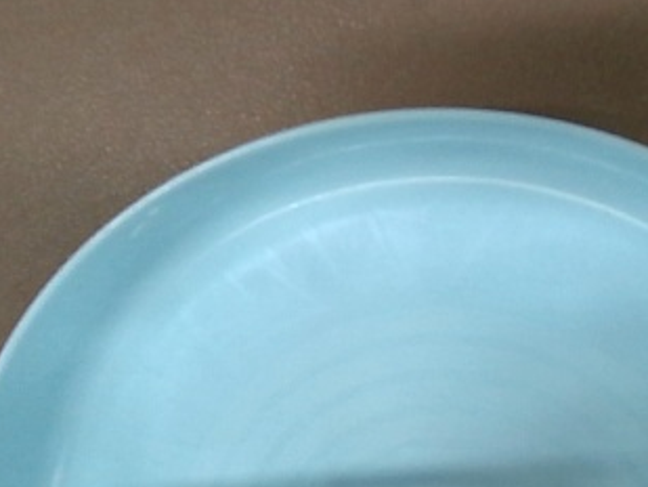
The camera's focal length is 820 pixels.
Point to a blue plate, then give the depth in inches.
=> (405,273), 6 in
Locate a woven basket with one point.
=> I can't find the woven basket in this picture.
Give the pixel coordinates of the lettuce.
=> The camera can't see the lettuce from here.
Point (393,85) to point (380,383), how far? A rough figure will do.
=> 2 in
